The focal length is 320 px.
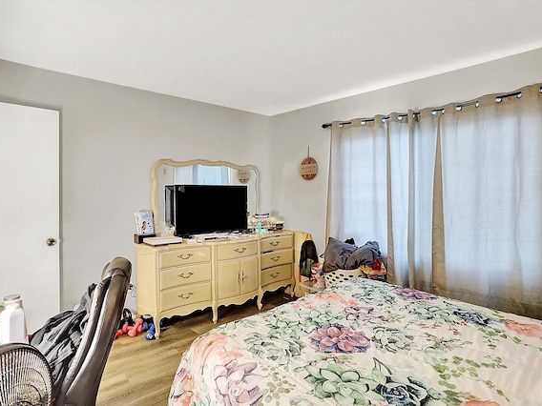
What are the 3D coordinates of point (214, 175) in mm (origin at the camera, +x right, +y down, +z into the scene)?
(-698, -332, 3964)

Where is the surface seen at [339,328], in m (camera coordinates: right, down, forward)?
(0.36, 0.66, 1.72)

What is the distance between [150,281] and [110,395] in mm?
1101

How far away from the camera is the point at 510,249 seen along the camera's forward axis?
2.52 m

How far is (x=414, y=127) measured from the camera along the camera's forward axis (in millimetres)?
3105

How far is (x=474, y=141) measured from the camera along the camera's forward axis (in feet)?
8.89

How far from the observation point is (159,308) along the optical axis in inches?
119

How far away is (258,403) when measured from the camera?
3.88ft

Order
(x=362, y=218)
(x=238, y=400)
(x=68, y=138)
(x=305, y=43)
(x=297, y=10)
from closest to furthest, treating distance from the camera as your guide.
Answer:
(x=238, y=400) → (x=297, y=10) → (x=305, y=43) → (x=68, y=138) → (x=362, y=218)

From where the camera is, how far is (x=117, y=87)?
3229mm

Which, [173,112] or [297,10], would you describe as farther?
[173,112]

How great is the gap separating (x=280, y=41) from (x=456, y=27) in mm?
1166

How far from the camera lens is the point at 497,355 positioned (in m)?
1.45

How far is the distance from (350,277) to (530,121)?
1.93 m

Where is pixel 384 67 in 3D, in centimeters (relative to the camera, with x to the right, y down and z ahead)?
(99, -119, 284)

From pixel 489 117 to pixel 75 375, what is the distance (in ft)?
10.3

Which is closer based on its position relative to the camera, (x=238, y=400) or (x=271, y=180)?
(x=238, y=400)

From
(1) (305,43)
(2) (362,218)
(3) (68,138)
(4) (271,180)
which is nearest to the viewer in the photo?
(1) (305,43)

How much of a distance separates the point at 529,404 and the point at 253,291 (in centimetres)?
281

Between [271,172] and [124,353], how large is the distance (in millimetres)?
2831

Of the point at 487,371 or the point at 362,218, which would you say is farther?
the point at 362,218

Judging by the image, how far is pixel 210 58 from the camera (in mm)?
2599

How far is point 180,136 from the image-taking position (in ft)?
12.2
